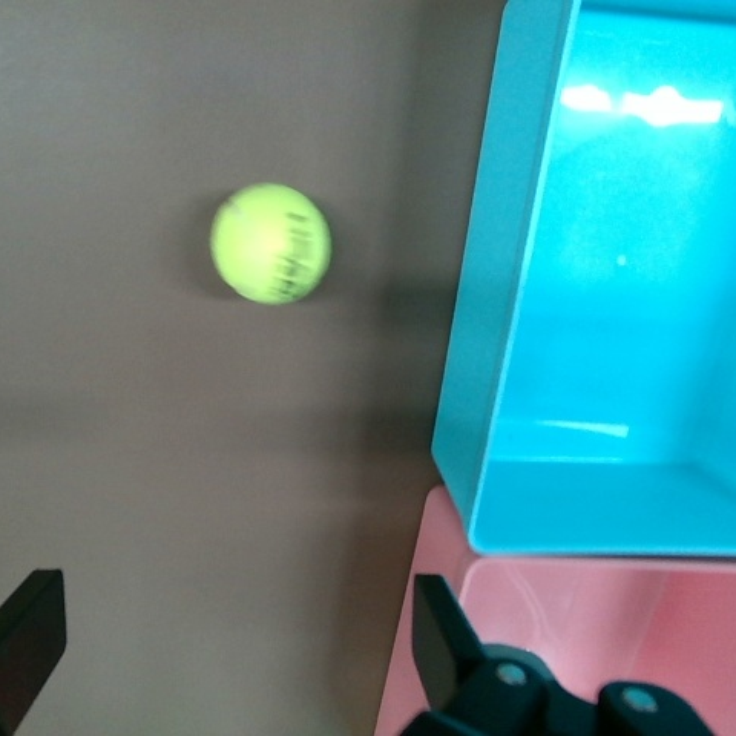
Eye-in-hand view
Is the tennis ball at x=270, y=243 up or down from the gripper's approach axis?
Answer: up
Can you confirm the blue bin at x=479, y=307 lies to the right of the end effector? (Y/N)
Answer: Y
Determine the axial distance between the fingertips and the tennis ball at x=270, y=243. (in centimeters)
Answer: 16.8 cm
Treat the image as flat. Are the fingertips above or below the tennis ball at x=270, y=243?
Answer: below
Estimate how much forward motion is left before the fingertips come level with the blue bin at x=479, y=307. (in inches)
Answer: 7.7 in
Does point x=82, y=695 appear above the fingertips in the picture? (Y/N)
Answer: N
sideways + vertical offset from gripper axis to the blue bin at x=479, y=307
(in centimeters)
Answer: right: 12.9 cm / up: 7.5 cm
